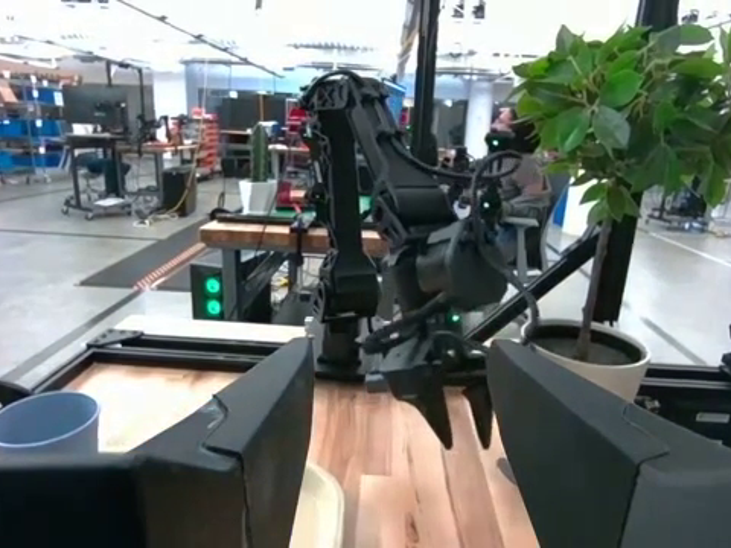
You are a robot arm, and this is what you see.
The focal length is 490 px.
Query: Estimate the distance that separates the surface at (625, 57) and the surface at (326, 468). (Unit: inches)
Result: 19.3 in
Query: Estimate the distance that separates the surface at (98, 242) and the surface at (635, 70). (Unit: inches)
Result: 187.4 in
Query: Estimate the distance that separates the surface at (314, 233) and the surface at (405, 525). (Unit: inches)
Result: 51.9 in
